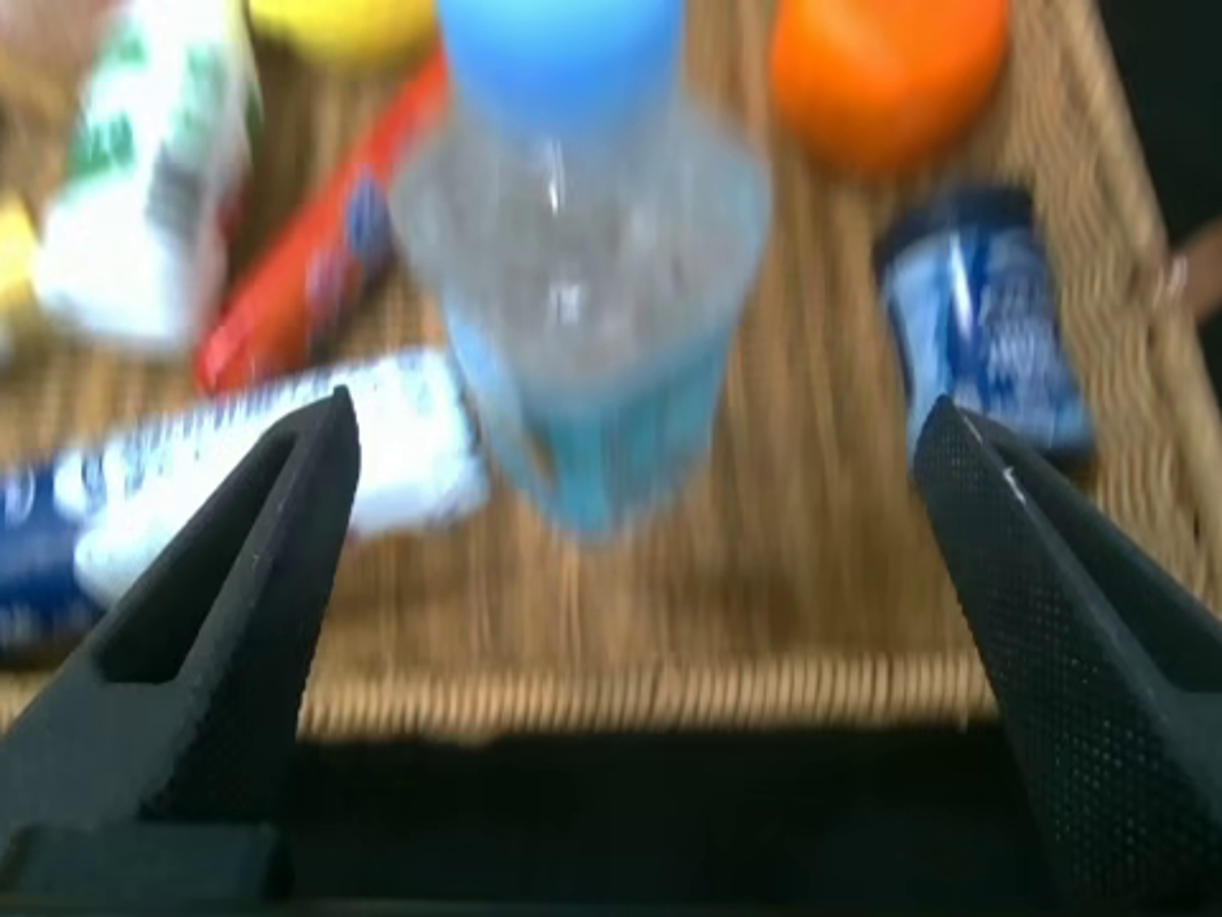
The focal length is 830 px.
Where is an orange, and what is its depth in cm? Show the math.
Pixel: (889, 64)
Edges: (772, 87), (994, 87)
Apparent span = 994 − 772 = 222 px
True span ≈ 7.0 cm
Depth = focal length × true span / apparent span = 830 × 7.0 / 222 = 26.2 cm
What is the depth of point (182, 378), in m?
0.278
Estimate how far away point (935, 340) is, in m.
0.234
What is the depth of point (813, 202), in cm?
29.7
